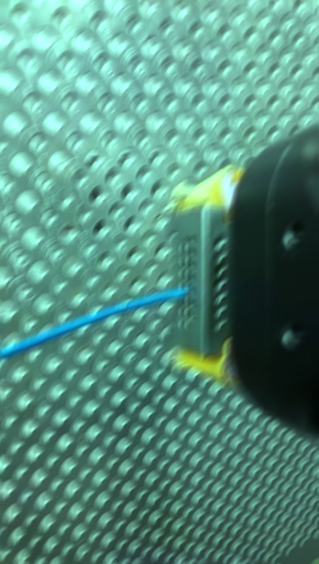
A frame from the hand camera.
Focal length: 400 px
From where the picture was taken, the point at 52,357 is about 10.0 inches away.
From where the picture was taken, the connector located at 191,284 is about 4.5 inches away.
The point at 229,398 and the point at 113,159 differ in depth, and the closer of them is the point at 113,159.
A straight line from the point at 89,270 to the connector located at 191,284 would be 5.7 inches long.
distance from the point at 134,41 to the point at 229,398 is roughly 10.5 inches
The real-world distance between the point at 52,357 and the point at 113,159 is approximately 5.0 inches.
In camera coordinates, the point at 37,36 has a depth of 8.0 inches.
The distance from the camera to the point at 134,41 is 8.9 inches.
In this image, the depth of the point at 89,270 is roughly 9.8 inches.
